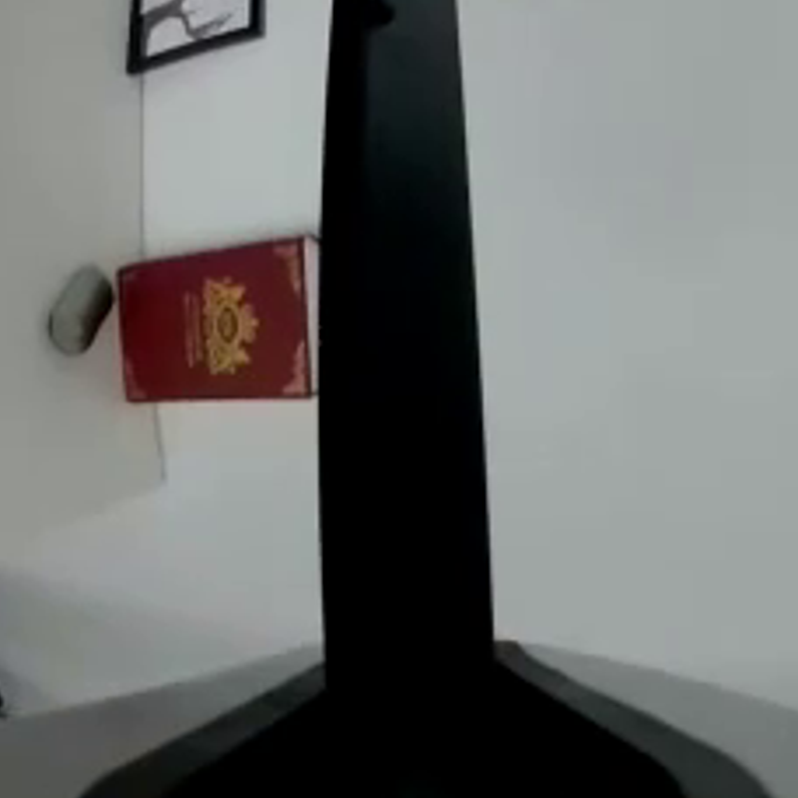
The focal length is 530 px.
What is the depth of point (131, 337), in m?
0.60
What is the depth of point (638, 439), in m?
0.52
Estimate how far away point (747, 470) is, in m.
0.49
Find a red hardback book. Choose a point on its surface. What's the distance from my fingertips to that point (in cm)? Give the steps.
Where the fingertips would meet: at (405, 637), depth: about 10.7 cm
Red hardback book: at (218, 323), depth: about 56.9 cm
Ahead = object depth - fingertip depth = 56.9 - 10.7 = 46.2 cm
Right of the fingertips: about -24.0 cm
Down from the fingertips: about -12.6 cm
Straight-line distance = sqrt(ahead^2 + right^2 + down^2) = sqrt(46.2^2 + (-24.0)^2 + (-12.6)^2) = 53.6 cm
